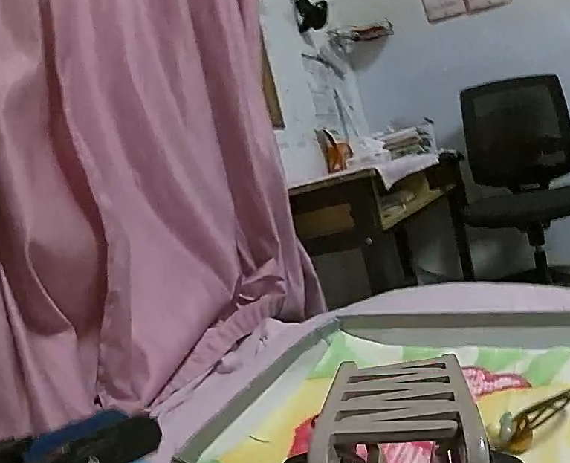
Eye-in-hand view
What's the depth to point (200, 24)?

3.2 feet

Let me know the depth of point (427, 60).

6.3 feet

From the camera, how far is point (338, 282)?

5.6 feet

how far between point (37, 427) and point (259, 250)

2.2 feet

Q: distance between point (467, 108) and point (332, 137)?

1.9 feet

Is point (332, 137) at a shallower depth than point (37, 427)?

No

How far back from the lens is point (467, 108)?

5.7 feet

